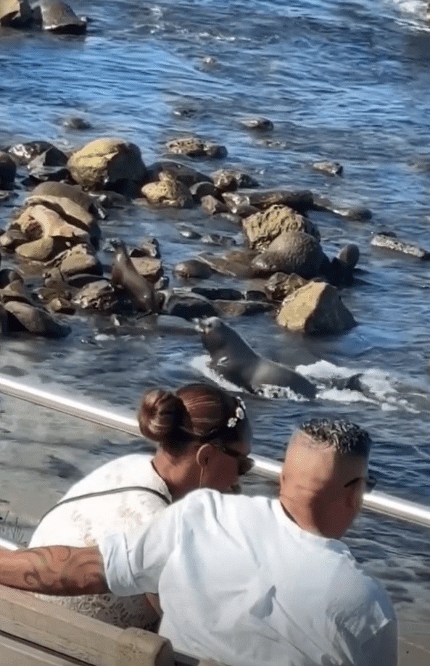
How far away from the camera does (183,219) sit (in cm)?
1444

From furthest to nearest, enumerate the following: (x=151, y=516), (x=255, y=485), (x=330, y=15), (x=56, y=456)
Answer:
(x=330, y=15) → (x=56, y=456) → (x=255, y=485) → (x=151, y=516)

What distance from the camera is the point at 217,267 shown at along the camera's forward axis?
42.6ft

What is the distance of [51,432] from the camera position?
5965mm

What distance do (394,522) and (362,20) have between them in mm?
22137

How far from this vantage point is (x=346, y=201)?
620 inches

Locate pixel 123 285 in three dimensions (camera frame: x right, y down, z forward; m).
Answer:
(-0.81, -0.42, 11.82)

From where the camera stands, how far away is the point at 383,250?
1417 cm

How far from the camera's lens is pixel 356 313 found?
12.4 m

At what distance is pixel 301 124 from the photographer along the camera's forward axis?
19.3 meters

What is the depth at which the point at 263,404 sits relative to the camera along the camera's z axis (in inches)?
397

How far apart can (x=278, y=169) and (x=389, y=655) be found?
46.5ft

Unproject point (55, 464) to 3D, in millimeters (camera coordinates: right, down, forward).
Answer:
(-842, 696, 7023)

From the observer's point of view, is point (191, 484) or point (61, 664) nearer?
point (61, 664)

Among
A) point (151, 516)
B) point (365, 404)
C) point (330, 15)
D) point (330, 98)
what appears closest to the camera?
point (151, 516)

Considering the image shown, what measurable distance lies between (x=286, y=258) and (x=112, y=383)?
10.6ft

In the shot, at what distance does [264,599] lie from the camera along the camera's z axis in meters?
2.98

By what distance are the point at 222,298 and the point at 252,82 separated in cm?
1009

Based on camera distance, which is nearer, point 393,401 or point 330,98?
point 393,401

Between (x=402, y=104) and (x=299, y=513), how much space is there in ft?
60.9

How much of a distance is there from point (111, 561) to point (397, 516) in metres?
0.97

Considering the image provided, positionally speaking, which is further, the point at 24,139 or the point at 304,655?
the point at 24,139

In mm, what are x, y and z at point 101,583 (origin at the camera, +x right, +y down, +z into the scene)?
(-270, 595, 3154)
